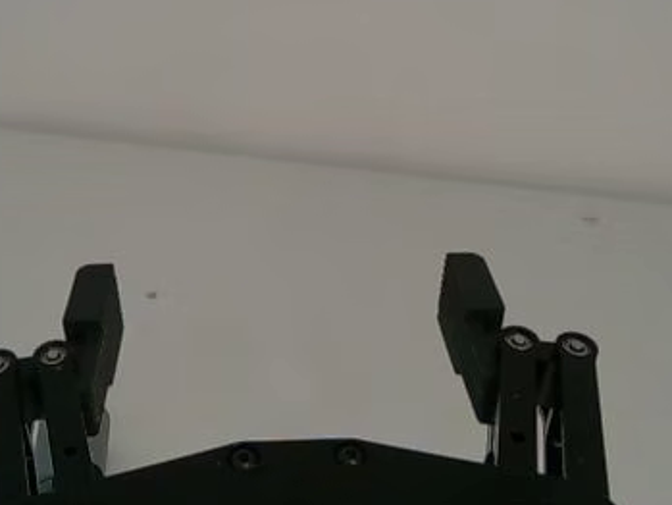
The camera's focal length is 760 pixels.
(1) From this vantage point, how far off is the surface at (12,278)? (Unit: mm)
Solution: 352 mm
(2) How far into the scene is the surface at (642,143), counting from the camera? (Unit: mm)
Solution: 450 mm
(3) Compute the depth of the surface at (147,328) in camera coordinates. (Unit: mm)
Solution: 338 mm
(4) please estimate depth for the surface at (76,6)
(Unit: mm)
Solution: 424 mm
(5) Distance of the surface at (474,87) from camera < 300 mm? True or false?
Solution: false
